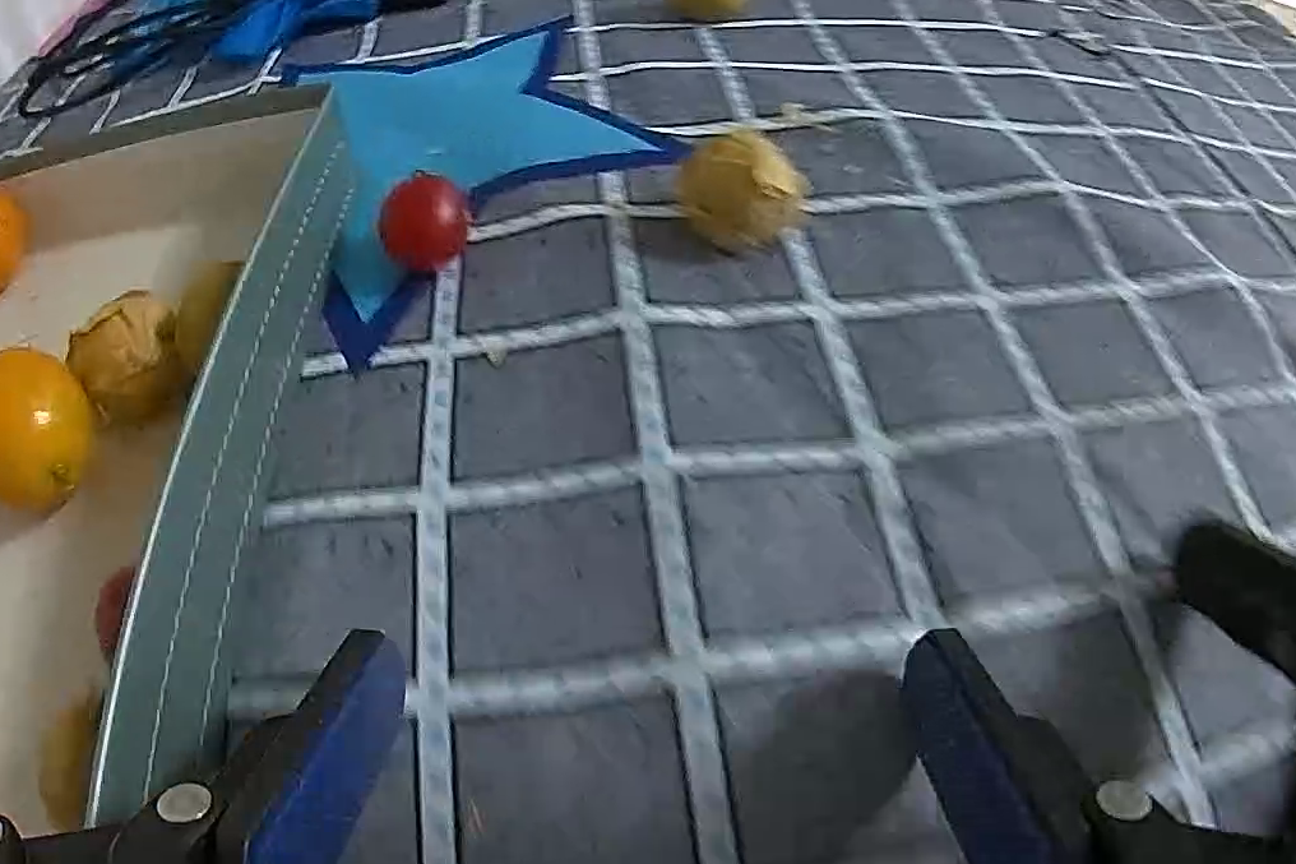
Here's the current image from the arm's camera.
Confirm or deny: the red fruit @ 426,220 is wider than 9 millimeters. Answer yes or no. yes
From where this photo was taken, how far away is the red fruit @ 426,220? about 167 millimeters
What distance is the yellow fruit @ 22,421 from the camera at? about 117 millimeters
